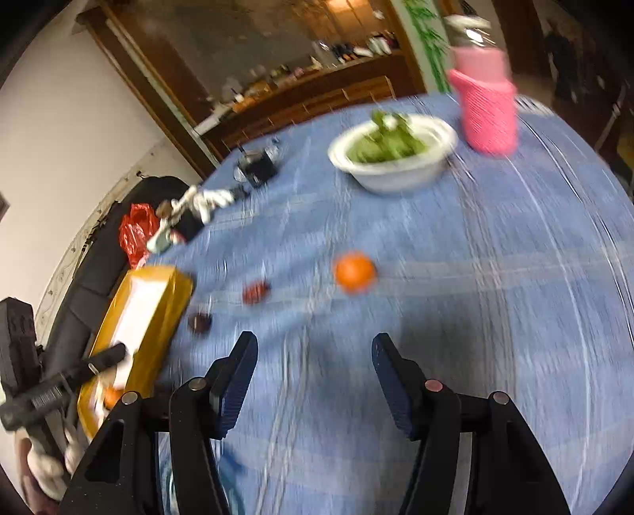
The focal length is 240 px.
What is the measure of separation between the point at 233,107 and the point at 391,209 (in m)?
1.229

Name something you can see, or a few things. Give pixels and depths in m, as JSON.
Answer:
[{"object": "blue-clothed table", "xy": [495, 277], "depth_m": 0.154}, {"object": "lone orange", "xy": [354, 271], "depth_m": 0.190}]

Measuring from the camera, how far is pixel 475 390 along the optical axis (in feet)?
0.390

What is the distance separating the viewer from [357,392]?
156mm

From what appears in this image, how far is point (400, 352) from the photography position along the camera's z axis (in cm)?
16.0

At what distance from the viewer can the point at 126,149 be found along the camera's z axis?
1138mm

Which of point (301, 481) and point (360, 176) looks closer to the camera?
point (301, 481)

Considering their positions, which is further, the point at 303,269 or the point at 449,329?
the point at 303,269

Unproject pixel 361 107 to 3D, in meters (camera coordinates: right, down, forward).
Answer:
(0.110, -0.376, 0.451)

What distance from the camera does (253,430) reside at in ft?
0.549

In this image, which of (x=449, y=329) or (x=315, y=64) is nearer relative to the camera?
(x=449, y=329)

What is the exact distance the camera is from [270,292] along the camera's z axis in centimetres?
24.8

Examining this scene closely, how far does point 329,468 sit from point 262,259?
0.230 meters

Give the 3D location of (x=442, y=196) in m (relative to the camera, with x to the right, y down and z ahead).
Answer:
(0.137, -0.081, 0.222)

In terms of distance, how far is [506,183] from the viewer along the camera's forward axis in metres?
0.192

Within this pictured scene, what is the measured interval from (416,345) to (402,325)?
0.062ft

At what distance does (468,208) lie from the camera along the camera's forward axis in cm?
20.0

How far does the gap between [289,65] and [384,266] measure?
1.573m
